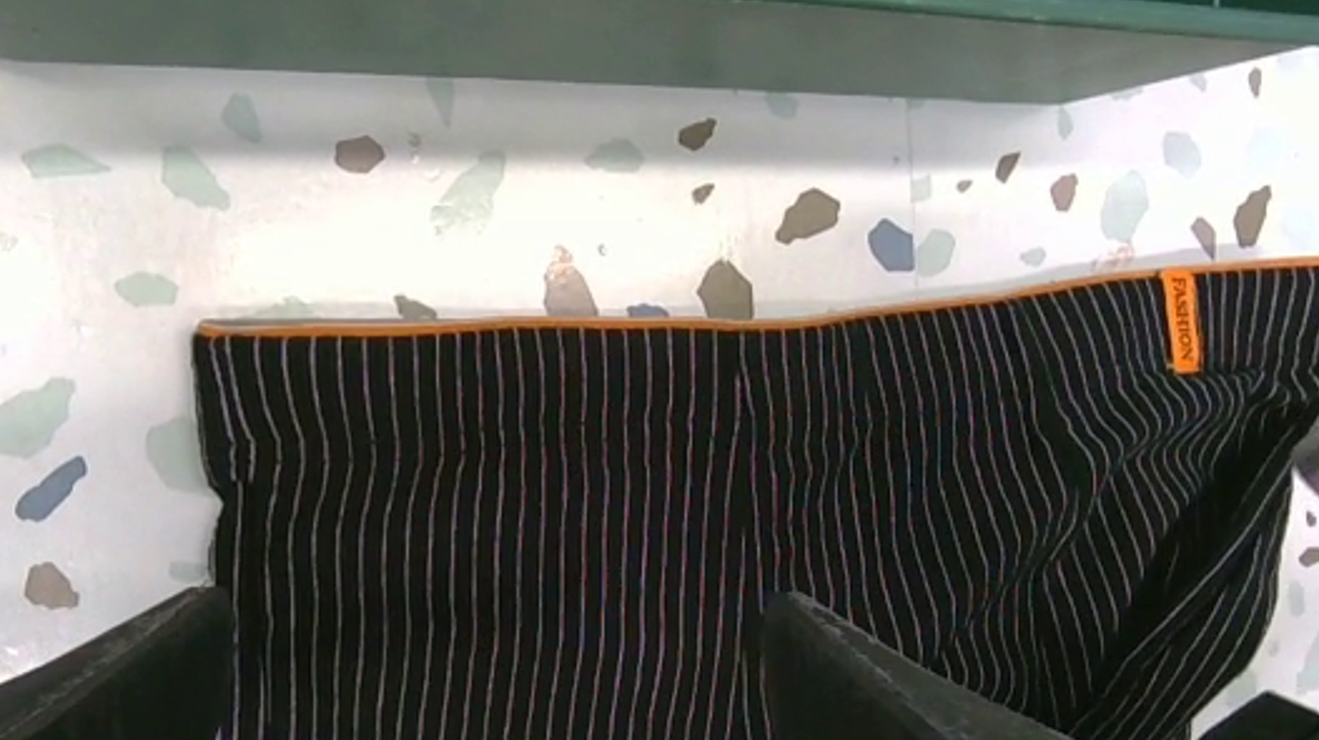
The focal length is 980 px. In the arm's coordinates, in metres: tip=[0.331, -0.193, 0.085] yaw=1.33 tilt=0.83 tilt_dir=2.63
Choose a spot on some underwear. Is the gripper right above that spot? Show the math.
Underwear: at (510, 540)
Spot straight below the gripper: (419, 549)
Error right in the image: about 0.021 m
Error up in the image: about 0.001 m
Image right, in the arm's axes = (cos(yaw), sin(yaw)) = (cos(1.33), sin(1.33)) = (0.238, 0.971)
Image up, in the arm's axes = (-sin(yaw), cos(yaw)) = (-0.971, 0.238)
Move = error right * image right + error up * image up = 0.021 * (0.238, 0.971) + 0.001 * (-0.971, 0.238) = (0.004, 0.021) m
Goal = tip + move = (0.331, -0.193) + (0.004, 0.021) = (0.335, -0.172) m
Distance to move = sqrt(0.004^2 + 0.021^2) = 0.021 m
Lined up (within 0.02 m)? 0.021 >= 0.02, so no
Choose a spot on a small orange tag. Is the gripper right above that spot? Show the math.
Small orange tag: at (1177, 282)
Spot straight below the gripper: (419, 549)
Error right in the image: about 0.209 m
Error up in the image: about 0.067 m
Image right, in the arm's axes = (cos(yaw), sin(yaw)) = (cos(1.33), sin(1.33)) = (0.238, 0.971)
Image up, in the arm's axes = (-sin(yaw), cos(yaw)) = (-0.971, 0.238)
Move = error right * image right + error up * image up = 0.209 * (0.238, 0.971) + 0.067 * (-0.971, 0.238) = (-0.015, 0.219) m
Goal = tip + move = (0.331, -0.193) + (-0.015, 0.219) = (0.316, 0.026) m
Distance to move = sqrt((-0.015)^2 + 0.219^2) = 0.220 m
Lined up (within 0.02 m)? 0.220 >= 0.02, so no
